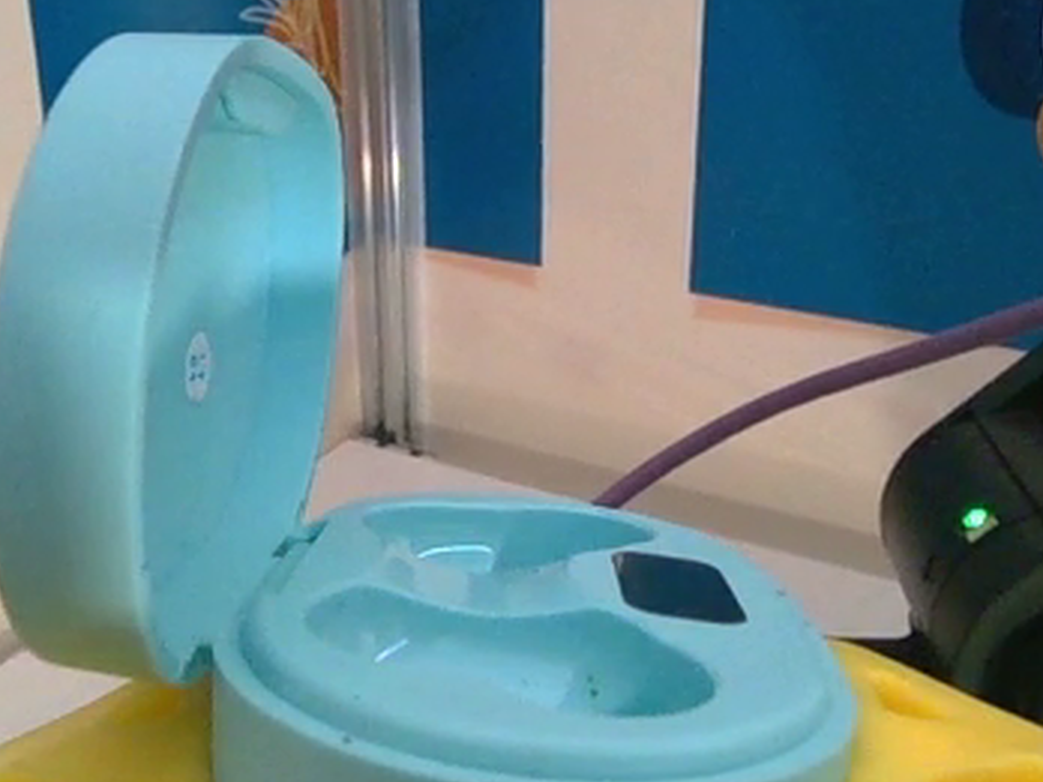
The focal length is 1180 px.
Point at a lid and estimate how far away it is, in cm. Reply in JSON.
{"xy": [112, 391], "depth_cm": 5.7}
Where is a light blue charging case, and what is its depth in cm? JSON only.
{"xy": [531, 738], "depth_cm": 5.7}
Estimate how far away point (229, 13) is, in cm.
72.4
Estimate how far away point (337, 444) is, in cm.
88.7
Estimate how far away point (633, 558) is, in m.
0.085
